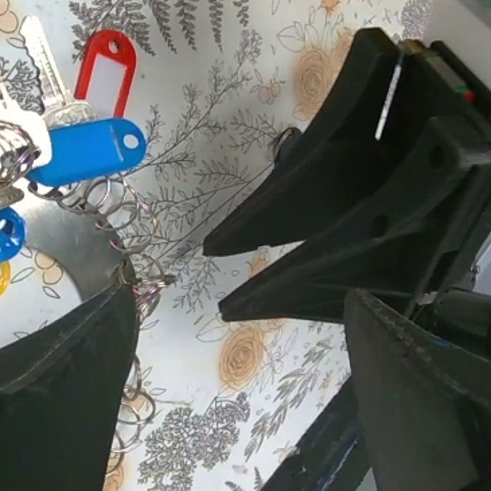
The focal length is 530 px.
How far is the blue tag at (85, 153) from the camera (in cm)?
20.8
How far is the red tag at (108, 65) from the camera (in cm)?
22.2
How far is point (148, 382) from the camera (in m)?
0.266
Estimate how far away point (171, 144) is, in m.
0.251
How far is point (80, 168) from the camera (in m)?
0.203
